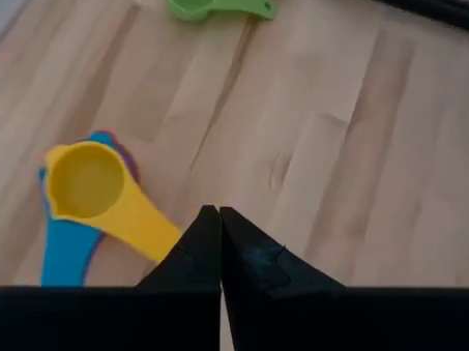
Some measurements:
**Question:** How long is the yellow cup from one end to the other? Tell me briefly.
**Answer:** About 0.104 metres.

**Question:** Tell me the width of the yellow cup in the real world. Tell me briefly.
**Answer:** Something like 0.055 metres.

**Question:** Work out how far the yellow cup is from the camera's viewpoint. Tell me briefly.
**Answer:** 0.274 metres from the camera.

